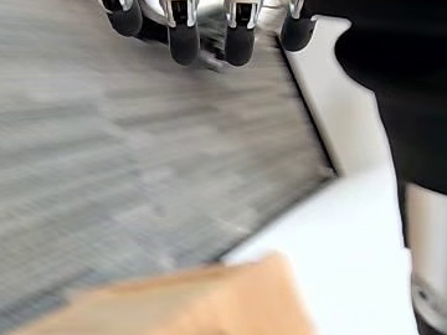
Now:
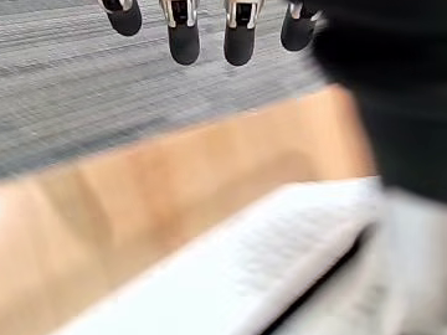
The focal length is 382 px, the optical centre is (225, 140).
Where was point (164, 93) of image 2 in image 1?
[93, 242]
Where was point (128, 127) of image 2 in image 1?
[53, 285]
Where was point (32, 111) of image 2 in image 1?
out of view
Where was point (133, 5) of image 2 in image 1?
on the gripper
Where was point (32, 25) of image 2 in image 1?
out of view
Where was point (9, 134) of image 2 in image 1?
out of view
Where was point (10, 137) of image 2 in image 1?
out of view
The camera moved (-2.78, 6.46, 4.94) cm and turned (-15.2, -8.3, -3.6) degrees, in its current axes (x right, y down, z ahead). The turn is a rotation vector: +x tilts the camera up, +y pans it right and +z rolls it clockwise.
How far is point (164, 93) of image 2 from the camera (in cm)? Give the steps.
Match in image 1: (93, 242)
Lens distortion: small
Corrected for the turn = (93, 242) rotated by (15.2, 8.3, 3.6) degrees = (153, 130)
Disparity in y = 130 - 93 = 37 px
Pixels from centre = 130 - 140 = -10 px
Depth = (focal length * move down - pixels from centre * move ahead) / disparity = (382 * 6.46 - (-10) * 4.94) / 37 = (2467.72 - (-49.4)) / 37 = 2517.12 / 37 = 68.0 cm
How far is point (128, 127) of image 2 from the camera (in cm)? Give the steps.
Match in image 1: (53, 285)
Lens distortion: small
Corrected for the turn = (53, 285) rotated by (15.2, 8.3, 3.6) degrees = (119, 165)
Disparity in y = 165 - 127 = 38 px
Pixels from centre = 165 - 140 = 25 px
Depth = (focal length * move down - pixels from centre * move ahead) / disparity = (382 * 6.46 - 25 * 4.94) / 38 = (2467.72 - 123.5) / 38 = 2344.22 / 38 = 61.7 cm
